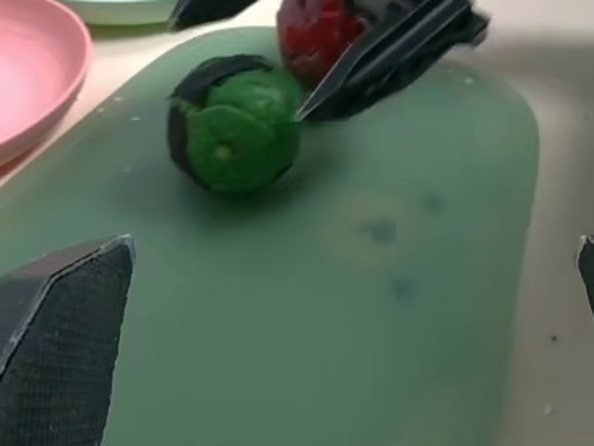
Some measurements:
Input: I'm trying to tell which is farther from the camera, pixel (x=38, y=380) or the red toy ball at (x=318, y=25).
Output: red toy ball at (x=318, y=25)
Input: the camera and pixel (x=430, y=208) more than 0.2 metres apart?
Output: yep
